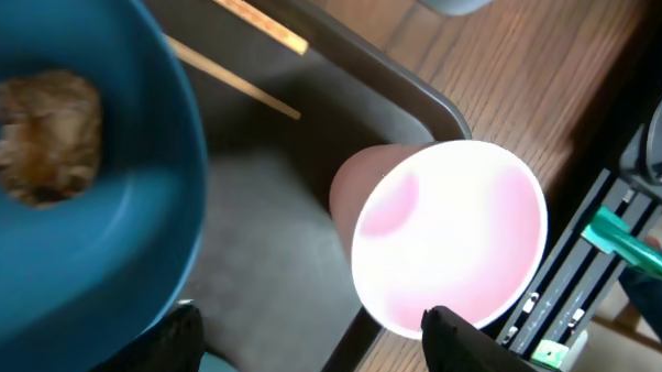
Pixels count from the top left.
camera image wise should i go up or down to be aiming at the chopsticks at (236, 80)
A. up
B. down
A
Is the gap between the fingertips and the dark-blue plate at (72, 220) smaller than 0.1 m?
A. Yes
B. No
B
On which side, left or right, of the fingers is the pink cup at (452, 238)?
A. right
B. left
A
How far in front of the tool tip does the pink cup at (452, 238) sit along the approach axis, ignoring sideways offset?
A. 0.023 m
B. 0.073 m
C. 0.041 m
B
Still short of the chopsticks at (236, 80) after the jaws advance 0.05 m straight ahead?
A. No
B. Yes
B
Lateral offset, tool tip to the chopsticks at (236, 80)?
A. 0.039 m to the right
B. 0.039 m to the left
B
